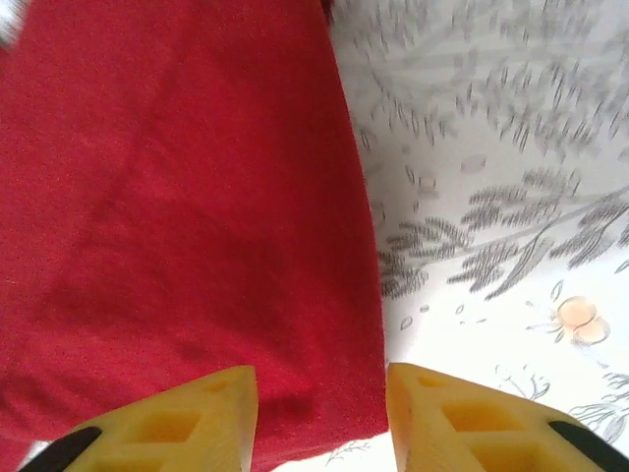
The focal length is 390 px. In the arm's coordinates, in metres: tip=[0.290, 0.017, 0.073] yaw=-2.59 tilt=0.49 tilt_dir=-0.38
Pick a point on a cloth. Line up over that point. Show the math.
Cloth: at (182, 184)
Where the gripper would land: (353, 338)
Gap right in the picture: about -0.057 m
Gap up in the picture: about 0.051 m
Picture right, in the arm's axes = (cos(yaw), sin(yaw)) = (cos(-2.59), sin(-2.59)) = (-0.852, -0.524)
Picture up, in the arm's axes = (-sin(yaw), cos(yaw)) = (0.524, -0.852)
Move = gap right * picture right + gap up * picture up = -0.057 * (-0.852, -0.524) + 0.051 * (0.524, -0.852) = (0.075, -0.014) m
Target = tip + move = (0.290, 0.017) + (0.075, -0.014) = (0.365, 0.003) m
Length of the move = sqrt(0.075^2 + (-0.014)^2) = 0.076 m
Lined up before the move (within 0.02 m)? 0.076 >= 0.02, so no
